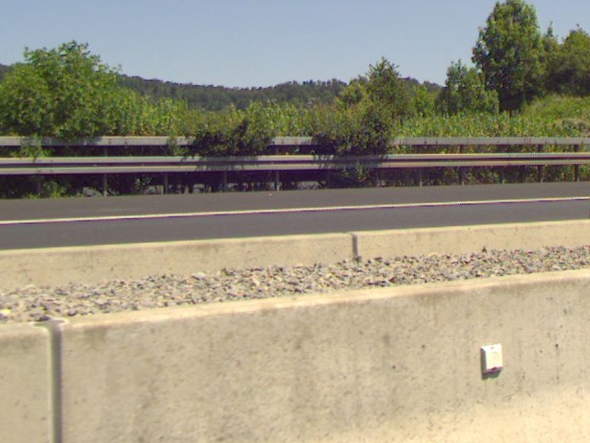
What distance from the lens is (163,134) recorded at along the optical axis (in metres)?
19.3

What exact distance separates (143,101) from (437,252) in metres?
14.8

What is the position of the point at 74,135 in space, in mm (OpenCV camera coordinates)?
(-4461, -1710, 18485)

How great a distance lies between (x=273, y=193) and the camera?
1731 cm

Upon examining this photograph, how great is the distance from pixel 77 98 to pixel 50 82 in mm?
679

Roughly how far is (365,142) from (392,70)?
1622 inches

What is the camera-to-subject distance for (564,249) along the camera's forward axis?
251 inches

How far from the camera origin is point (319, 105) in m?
21.6

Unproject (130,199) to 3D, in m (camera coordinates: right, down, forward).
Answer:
(-2.90, -0.41, 16.25)

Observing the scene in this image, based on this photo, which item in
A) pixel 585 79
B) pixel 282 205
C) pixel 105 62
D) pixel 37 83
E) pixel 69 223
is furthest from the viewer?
pixel 585 79

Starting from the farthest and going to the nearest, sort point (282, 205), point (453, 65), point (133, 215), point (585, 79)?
1. point (585, 79)
2. point (453, 65)
3. point (282, 205)
4. point (133, 215)

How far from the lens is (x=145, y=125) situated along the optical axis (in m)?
19.3

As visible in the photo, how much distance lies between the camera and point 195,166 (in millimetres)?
20270

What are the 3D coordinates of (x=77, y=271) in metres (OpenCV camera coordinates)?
(-1.26, 0.26, 5.37)

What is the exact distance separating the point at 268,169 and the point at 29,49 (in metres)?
5.80

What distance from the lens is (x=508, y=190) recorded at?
18.4 meters

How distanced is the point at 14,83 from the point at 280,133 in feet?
19.3

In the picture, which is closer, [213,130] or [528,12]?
[213,130]

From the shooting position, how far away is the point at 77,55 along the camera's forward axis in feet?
61.0

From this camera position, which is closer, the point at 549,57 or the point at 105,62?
the point at 105,62

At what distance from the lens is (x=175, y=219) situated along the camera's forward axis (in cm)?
1348

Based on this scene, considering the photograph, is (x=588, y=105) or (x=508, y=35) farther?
(x=508, y=35)

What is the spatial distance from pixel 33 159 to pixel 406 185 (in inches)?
301
